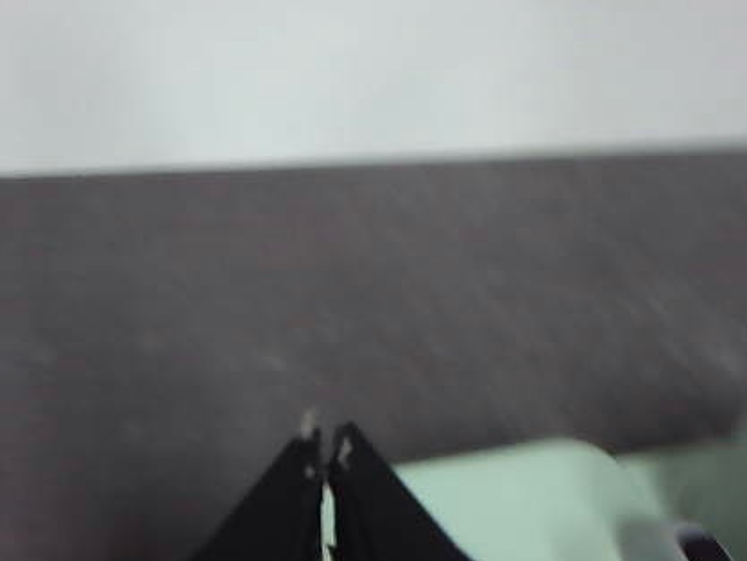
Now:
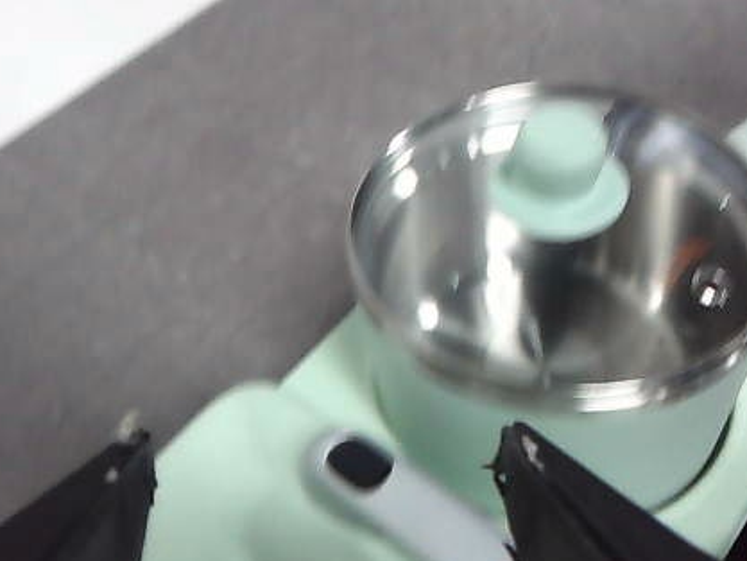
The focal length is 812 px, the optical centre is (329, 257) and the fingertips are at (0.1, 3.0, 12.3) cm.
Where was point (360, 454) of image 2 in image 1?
[712, 552]
